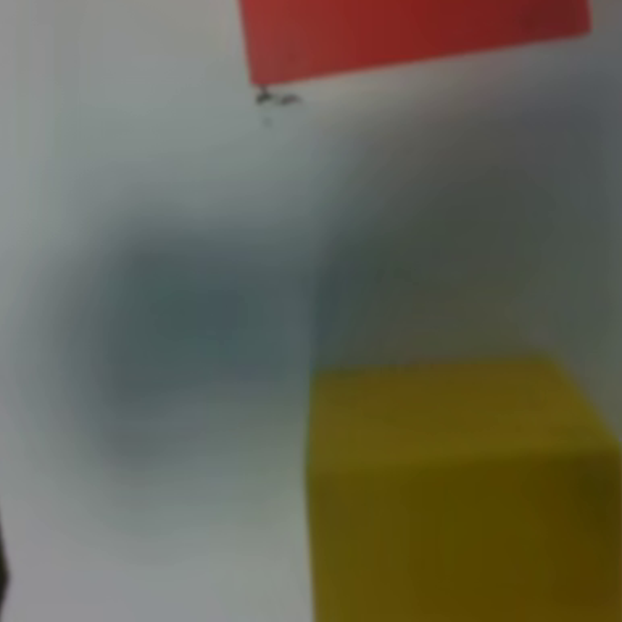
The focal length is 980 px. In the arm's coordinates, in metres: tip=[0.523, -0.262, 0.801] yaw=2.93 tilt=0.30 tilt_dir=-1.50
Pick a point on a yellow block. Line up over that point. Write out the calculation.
Yellow block: at (464, 481)
Going straight down, the gripper lands at: (334, 467)
Gap right in the image ~ 0.016 m
Gap up in the image ~ -0.001 m
Image right, in the arm's axes = (cos(yaw), sin(yaw)) = (cos(2.93), sin(2.93)) = (-0.978, 0.210)
Image up, in the arm's axes = (-sin(yaw), cos(yaw)) = (-0.210, -0.978)
Move = gap right * image right + gap up * image up = 0.016 * (-0.978, 0.210) + (-0.001) * (-0.210, -0.978) = (-0.015, 0.004) m
Goal = tip + move = (0.523, -0.262) + (-0.015, 0.004) = (0.508, -0.258) m
Distance to move = sqrt((-0.015)**2 + 0.004**2) = 0.016 m
Lined up already (within 0.02 m)? 0.016 < 0.02, so yes
